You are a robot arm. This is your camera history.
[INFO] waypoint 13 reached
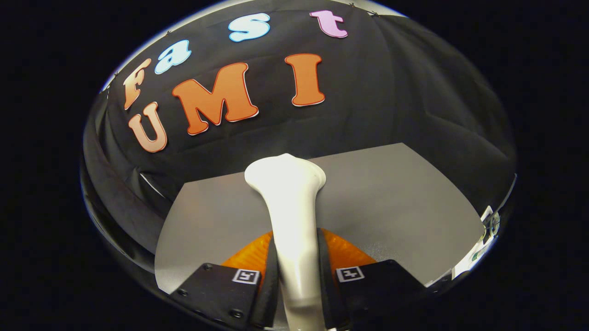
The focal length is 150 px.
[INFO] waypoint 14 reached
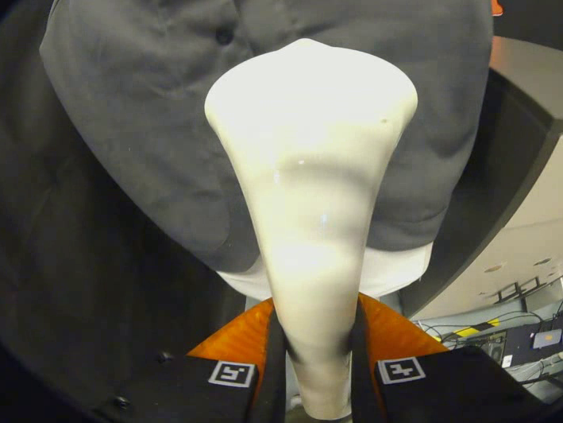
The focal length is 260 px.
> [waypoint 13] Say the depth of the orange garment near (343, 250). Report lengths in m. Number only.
0.092
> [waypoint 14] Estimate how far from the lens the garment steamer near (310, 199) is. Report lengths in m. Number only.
0.112
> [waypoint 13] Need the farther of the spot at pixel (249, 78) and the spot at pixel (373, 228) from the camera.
spot at pixel (249, 78)
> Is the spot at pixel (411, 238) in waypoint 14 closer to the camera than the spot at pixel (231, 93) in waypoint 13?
yes
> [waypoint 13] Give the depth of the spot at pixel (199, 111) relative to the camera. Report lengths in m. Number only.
0.494
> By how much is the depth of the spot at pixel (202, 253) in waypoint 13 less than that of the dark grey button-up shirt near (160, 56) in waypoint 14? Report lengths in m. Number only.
0.045
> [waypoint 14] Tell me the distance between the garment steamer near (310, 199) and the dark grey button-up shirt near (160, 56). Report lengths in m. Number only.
0.199
